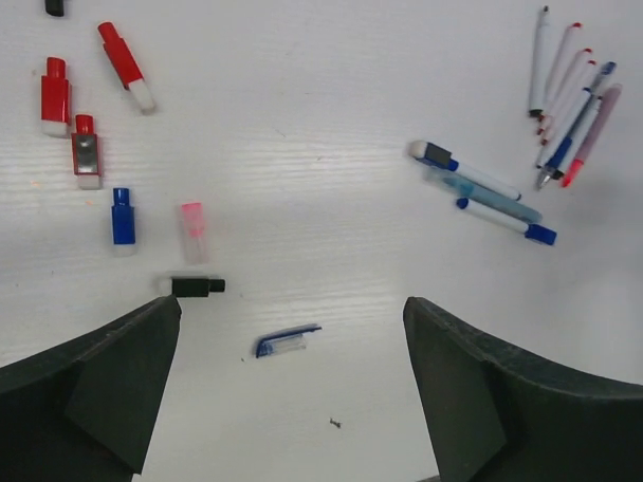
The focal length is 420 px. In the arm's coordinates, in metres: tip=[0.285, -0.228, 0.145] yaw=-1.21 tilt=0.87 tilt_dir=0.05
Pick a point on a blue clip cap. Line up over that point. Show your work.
Blue clip cap: pixel (538, 233)
Spot straight below the gripper: (229, 270)
Error right in the picture ≈ 0.259 m
Error up in the picture ≈ 0.023 m
Picture right, in the arm's axes = (cos(yaw), sin(yaw)) = (cos(-1.21), sin(-1.21)) = (0.353, -0.936)
Picture up, in the arm's axes = (-sin(yaw), cos(yaw)) = (0.936, 0.353)
Move = error right · picture right + error up · picture up = 0.259 · (0.353, -0.936) + 0.023 · (0.936, 0.353) = (0.113, -0.234) m
Target = tip + move = (0.285, -0.228) + (0.113, -0.234) = (0.398, -0.462) m
Length of the move = √(0.113² + (-0.234)²) = 0.260 m
Already lined up (within 0.02 m)? 0.260 ≥ 0.02, so no
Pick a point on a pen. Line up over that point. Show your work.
Pen: pixel (611, 95)
Spot straight below the gripper: (229, 270)
Error right in the picture ≈ 0.341 m
Error up in the picture ≈ 0.145 m
Picture right, in the arm's axes = (cos(yaw), sin(yaw)) = (cos(-1.21), sin(-1.21)) = (0.353, -0.936)
Picture up, in the arm's axes = (-sin(yaw), cos(yaw)) = (0.936, 0.353)
Move = error right · picture right + error up · picture up = 0.341 · (0.353, -0.936) + 0.145 · (0.936, 0.353) = (0.256, -0.268) m
Target = tip + move = (0.285, -0.228) + (0.256, -0.268) = (0.541, -0.496) m
Length of the move = √(0.256² + (-0.268)²) = 0.371 m
Already lined up (within 0.02 m)? 0.371 ≥ 0.02, so no
